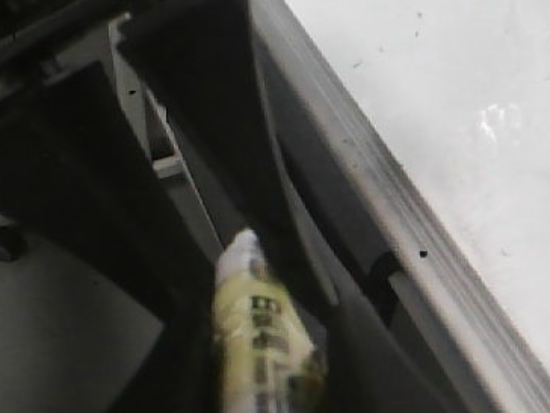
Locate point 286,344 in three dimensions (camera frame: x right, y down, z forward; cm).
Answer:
(0.2, 1.9, 10.2)

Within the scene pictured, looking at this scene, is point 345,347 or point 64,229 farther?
point 64,229

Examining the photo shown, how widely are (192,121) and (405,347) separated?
0.525 feet

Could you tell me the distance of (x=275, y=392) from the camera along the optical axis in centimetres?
9.1

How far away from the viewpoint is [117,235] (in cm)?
13.1

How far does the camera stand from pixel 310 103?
30.3 centimetres

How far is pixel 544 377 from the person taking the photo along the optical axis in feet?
0.753

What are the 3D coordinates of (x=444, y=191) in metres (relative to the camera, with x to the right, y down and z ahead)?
(0.060, -0.005, 0.261)

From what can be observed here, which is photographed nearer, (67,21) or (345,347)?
(345,347)

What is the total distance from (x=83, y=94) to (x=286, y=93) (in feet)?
0.615

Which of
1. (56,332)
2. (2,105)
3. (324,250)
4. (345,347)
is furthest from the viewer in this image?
(56,332)

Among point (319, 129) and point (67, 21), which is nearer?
point (67, 21)

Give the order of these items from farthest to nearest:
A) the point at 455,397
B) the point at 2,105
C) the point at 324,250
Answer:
1. the point at 324,250
2. the point at 455,397
3. the point at 2,105

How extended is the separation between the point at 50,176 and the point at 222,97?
0.032 m

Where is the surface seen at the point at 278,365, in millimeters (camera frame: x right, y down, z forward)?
(0, 20, 97)

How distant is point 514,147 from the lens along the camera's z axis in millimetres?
247

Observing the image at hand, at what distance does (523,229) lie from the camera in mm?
241

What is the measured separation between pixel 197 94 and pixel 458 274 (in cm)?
15.6

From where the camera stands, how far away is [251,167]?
0.128m

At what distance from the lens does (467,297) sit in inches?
9.74

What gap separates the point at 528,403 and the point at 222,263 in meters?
0.127

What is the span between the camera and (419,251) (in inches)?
10.25

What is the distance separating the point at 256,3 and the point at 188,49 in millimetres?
231
